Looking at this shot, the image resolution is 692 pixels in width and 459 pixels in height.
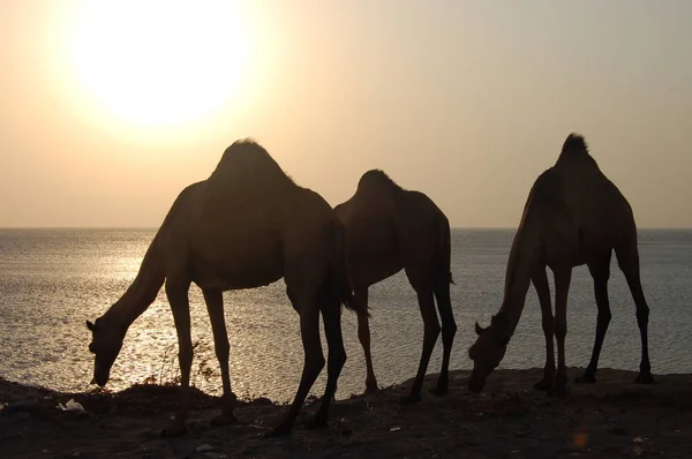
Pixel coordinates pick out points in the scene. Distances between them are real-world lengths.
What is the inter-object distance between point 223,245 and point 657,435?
5077 millimetres

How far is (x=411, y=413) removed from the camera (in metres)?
10.4

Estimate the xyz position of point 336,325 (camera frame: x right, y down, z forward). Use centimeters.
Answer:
(-11, 108, 987)

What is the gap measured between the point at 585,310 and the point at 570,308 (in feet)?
3.46

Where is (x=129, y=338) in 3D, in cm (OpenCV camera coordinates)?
(-669, 337, 2714)

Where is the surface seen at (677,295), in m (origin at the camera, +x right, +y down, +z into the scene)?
(18.00, 3.60, 47.66)

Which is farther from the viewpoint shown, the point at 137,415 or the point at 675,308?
the point at 675,308

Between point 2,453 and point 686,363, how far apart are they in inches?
719

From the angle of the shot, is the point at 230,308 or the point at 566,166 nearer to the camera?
the point at 566,166

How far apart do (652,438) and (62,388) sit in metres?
13.0

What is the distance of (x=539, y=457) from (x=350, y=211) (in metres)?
5.30

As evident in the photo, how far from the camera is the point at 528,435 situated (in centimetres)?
902

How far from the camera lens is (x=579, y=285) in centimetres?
5666

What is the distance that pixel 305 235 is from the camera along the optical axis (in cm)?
972

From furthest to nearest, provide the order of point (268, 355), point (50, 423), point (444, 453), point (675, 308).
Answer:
point (675, 308) → point (268, 355) → point (50, 423) → point (444, 453)

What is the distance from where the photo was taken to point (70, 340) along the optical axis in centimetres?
2719

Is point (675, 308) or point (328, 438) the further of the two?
point (675, 308)

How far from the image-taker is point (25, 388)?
12.3 meters

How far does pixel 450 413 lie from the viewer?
404 inches

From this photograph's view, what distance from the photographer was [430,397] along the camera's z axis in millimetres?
11578

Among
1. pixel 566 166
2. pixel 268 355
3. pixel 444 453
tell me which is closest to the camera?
pixel 444 453

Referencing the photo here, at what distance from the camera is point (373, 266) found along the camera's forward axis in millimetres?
12414

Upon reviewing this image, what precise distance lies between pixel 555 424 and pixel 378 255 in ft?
12.5
